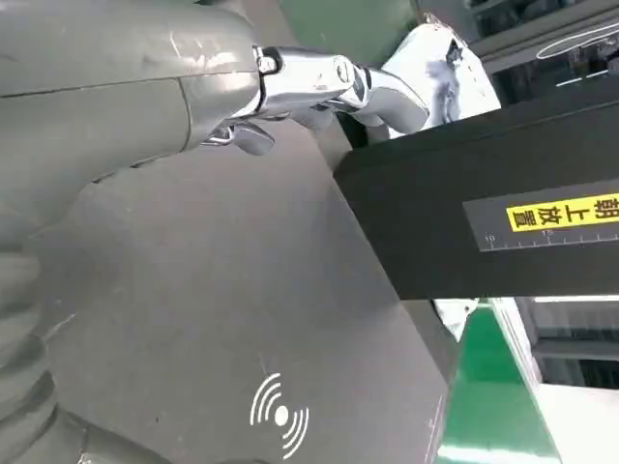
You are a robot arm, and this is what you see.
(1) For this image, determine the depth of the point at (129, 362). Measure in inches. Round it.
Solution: about 7 in
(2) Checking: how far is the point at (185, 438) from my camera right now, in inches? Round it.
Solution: about 7 in
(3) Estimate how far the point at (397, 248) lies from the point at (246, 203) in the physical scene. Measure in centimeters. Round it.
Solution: about 14 cm
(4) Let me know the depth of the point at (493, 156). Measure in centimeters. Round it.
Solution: about 24 cm
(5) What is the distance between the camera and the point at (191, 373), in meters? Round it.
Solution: about 0.19 m
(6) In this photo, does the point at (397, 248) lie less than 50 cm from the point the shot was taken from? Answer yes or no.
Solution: yes
